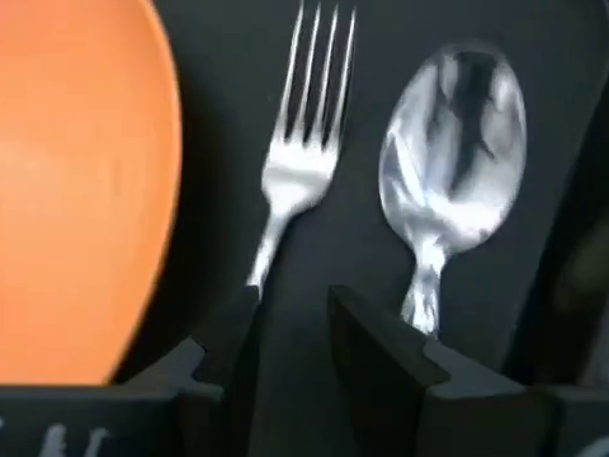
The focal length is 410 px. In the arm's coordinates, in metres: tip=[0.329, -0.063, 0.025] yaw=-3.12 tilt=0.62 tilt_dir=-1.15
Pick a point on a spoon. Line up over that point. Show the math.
Spoon: at (453, 127)
Where the gripper would land: (310, 303)
Error right in the picture ~ 0.050 m
Error up in the picture ~ 0.058 m
Picture right, in the arm's axes = (cos(yaw), sin(yaw)) = (cos(-3.12), sin(-3.12)) = (-1.000, -0.022)
Picture up, in the arm's axes = (-sin(yaw), cos(yaw)) = (0.022, -1.000)
Move = error right * picture right + error up * picture up = 0.050 * (-1.000, -0.022) + 0.058 * (0.022, -1.000) = (-0.049, -0.059) m
Target = tip + move = (0.329, -0.063) + (-0.049, -0.059) = (0.280, -0.122) m
Length of the move = sqrt((-0.049)**2 + (-0.059)**2) = 0.077 m
Lined up already (within 0.02 m)? 0.077 >= 0.02, so no
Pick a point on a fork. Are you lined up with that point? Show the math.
Fork: at (296, 165)
Where the gripper would land: (310, 303)
Error right in the picture ~ -0.004 m
Error up in the picture ~ 0.050 m
Picture right, in the arm's axes = (cos(yaw), sin(yaw)) = (cos(-3.12), sin(-3.12)) = (-1.000, -0.022)
Picture up, in the arm's axes = (-sin(yaw), cos(yaw)) = (0.022, -1.000)
Move = error right * picture right + error up * picture up = -0.004 * (-1.000, -0.022) + 0.050 * (0.022, -1.000) = (0.005, -0.050) m
Target = tip + move = (0.329, -0.063) + (0.005, -0.050) = (0.334, -0.113) m
Length of the move = sqrt(0.005**2 + (-0.050)**2) = 0.050 m
Lined up (within 0.02 m)? 0.050 >= 0.02, so no
